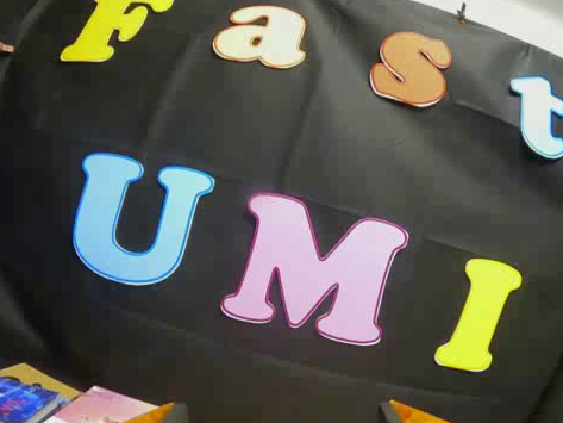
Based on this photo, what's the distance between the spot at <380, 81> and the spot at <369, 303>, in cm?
57.7 centimeters
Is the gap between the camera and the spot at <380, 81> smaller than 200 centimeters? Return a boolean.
True
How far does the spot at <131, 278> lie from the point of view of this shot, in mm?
819 millimeters
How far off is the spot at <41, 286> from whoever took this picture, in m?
0.849 meters
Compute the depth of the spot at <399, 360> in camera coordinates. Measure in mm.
729 millimeters
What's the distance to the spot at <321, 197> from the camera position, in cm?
80.7 centimeters
